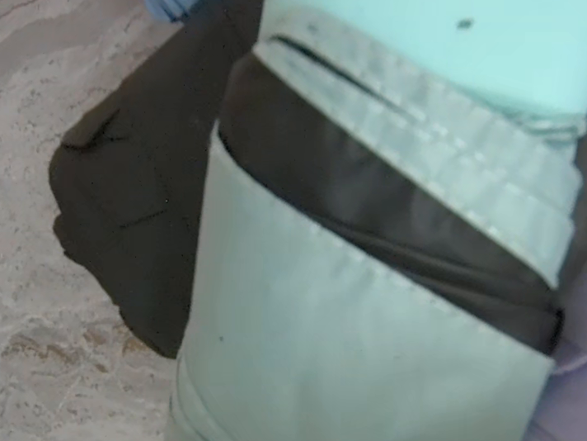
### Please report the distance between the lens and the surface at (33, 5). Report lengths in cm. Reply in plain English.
The distance from the camera to the surface at (33, 5) is 19.0 cm.

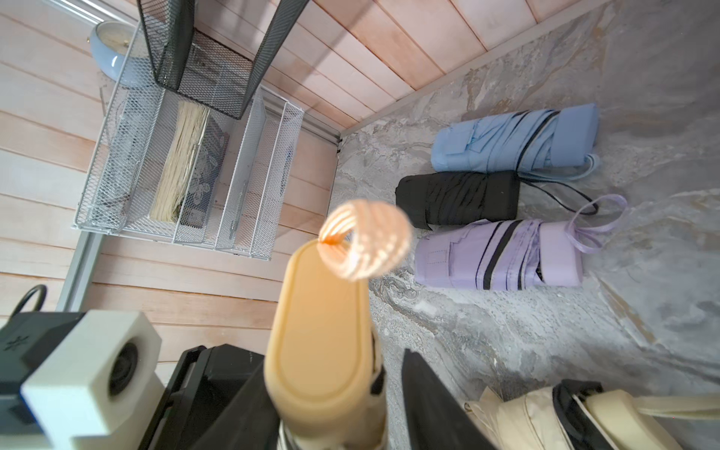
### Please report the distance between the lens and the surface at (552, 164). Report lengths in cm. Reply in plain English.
The distance from the camera to the surface at (552, 164) is 24.1 cm.

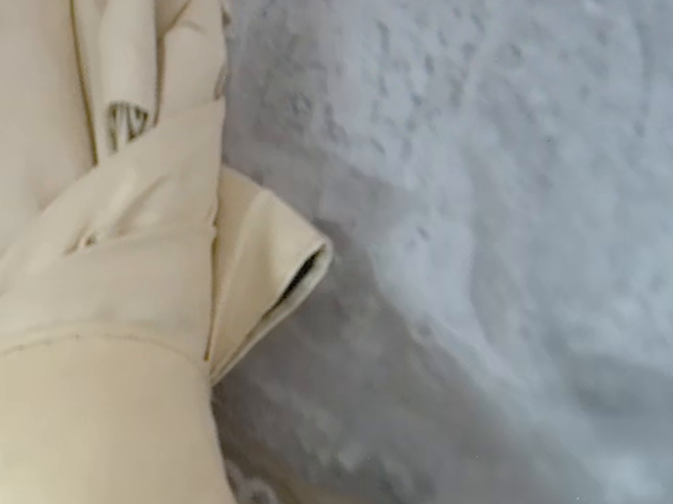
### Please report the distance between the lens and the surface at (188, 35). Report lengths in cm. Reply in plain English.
The distance from the camera to the surface at (188, 35) is 10.8 cm.

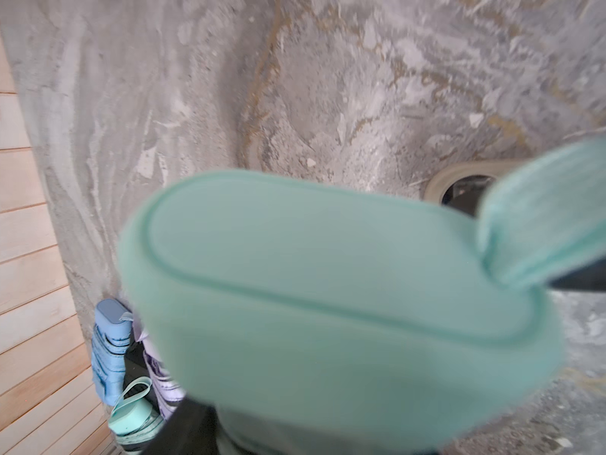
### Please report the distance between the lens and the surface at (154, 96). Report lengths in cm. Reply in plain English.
The distance from the camera to the surface at (154, 96) is 19.9 cm.

